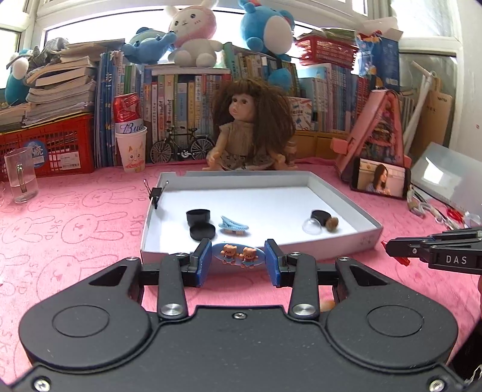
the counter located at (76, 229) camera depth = 10.3in
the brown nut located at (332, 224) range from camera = 12.2in
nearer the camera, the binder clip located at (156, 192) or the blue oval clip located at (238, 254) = the blue oval clip
